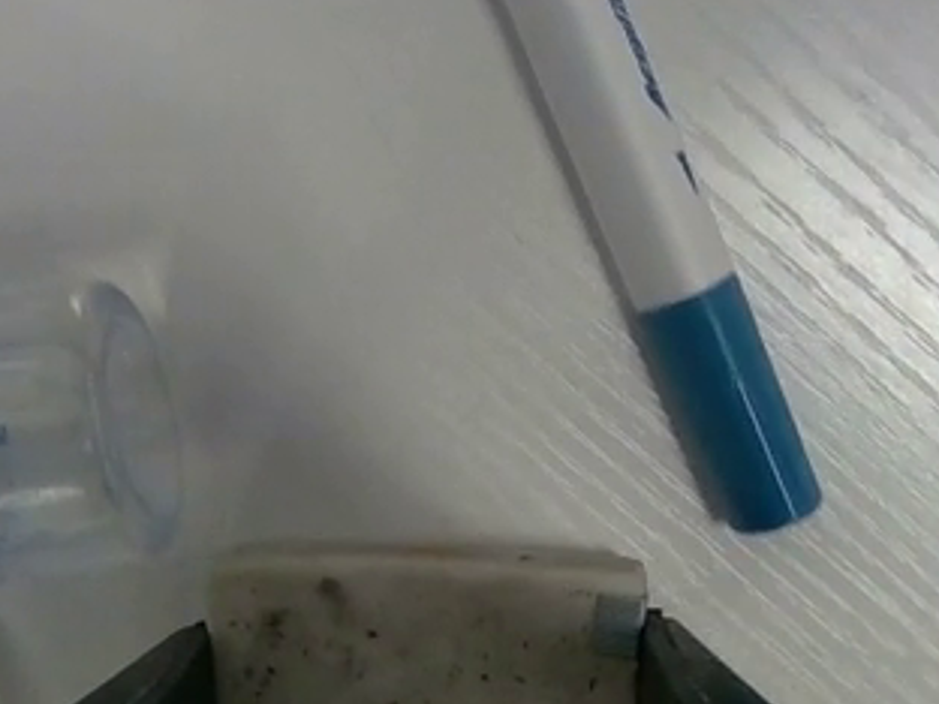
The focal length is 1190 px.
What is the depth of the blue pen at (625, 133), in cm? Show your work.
Actual span ~ 1.4 cm
Edge pixels: (561, 160), (669, 115)
Span in pixels = sqrt((669 - 561)**2 + (160 - 115)**2) = 117 px
Distance from the camera = focal length * actual span / span in pixels = 1190 * 1.4 / 117 = 14.2 cm
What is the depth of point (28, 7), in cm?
14.1
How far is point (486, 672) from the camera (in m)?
0.143
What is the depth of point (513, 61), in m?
0.143
